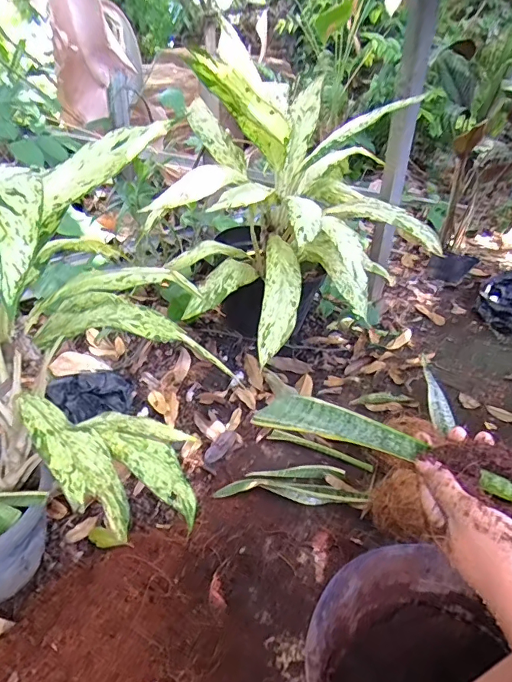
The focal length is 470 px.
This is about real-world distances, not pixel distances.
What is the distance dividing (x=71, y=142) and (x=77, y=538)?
3.504ft

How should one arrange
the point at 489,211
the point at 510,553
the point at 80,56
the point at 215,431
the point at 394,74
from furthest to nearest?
the point at 489,211 > the point at 394,74 > the point at 80,56 > the point at 215,431 > the point at 510,553

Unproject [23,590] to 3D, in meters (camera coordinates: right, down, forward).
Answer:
(-0.367, 0.394, 0.736)

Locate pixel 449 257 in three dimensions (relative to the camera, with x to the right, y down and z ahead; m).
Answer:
(0.622, -0.267, 1.500)

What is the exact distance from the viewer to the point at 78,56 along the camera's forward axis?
147.5 cm

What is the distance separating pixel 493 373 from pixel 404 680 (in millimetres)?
795

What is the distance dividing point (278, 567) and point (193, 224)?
101.3cm

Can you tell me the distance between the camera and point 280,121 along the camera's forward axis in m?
0.834

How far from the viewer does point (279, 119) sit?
0.830m

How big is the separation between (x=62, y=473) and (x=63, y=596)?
0.345 m

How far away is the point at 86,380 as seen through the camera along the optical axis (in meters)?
1.017

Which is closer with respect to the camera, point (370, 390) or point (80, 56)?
point (370, 390)

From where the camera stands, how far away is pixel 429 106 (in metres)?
1.739

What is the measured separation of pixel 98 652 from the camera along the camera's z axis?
605mm

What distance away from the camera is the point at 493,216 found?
1900 mm

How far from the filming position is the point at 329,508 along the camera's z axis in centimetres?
85.4

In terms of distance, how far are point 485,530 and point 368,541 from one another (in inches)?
22.91

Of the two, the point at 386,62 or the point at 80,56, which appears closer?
the point at 80,56

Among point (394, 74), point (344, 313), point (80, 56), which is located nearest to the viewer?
point (344, 313)

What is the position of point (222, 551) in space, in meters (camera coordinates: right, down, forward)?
(-0.058, 0.360, 0.799)

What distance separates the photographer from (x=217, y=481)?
36.67 inches

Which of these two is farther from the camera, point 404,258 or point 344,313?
point 404,258

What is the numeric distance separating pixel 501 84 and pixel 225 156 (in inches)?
27.24
